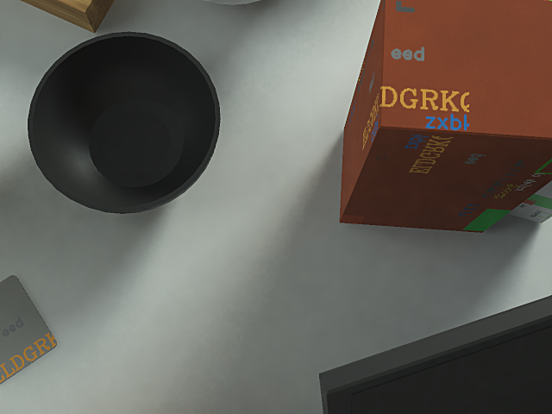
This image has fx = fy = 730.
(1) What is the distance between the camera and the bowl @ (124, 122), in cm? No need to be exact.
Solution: Around 48cm
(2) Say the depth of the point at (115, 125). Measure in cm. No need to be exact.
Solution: Around 48cm
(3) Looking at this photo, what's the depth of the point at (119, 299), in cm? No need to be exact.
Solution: Around 45cm
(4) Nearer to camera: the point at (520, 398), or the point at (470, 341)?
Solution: The point at (470, 341)
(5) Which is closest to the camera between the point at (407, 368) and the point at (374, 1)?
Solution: The point at (407, 368)
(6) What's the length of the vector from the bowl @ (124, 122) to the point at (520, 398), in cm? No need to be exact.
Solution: Around 29cm
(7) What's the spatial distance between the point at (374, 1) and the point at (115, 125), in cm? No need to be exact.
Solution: Around 20cm
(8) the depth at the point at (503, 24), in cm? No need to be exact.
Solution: Around 31cm
